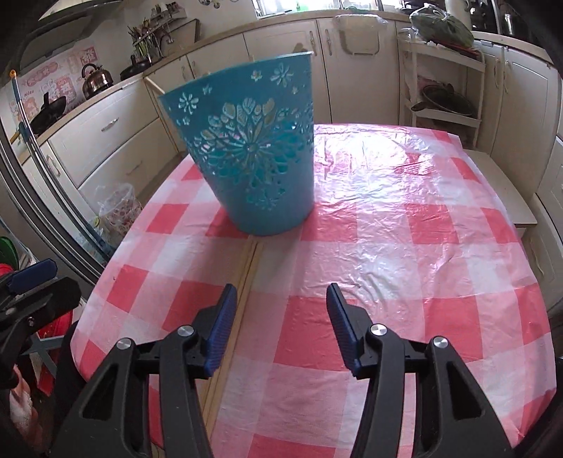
<question>If I'm looking through this camera, how far away is the spot at pixel x=272, y=202 in millimeters?</question>
<answer>That's 187 millimeters.</answer>
<question>Which sits further from the lens, the spot at pixel x=138, y=156 or the spot at pixel x=275, y=335?</question>
<answer>The spot at pixel x=138, y=156 is further.</answer>
<question>Range to the spot at pixel x=427, y=78 in millimeters?</question>
<answer>It's 618 millimeters away.</answer>
<question>How far into the scene is the spot at pixel x=164, y=296, counting from the camera in millimeters?</question>
<answer>It's about 190 millimeters away.</answer>
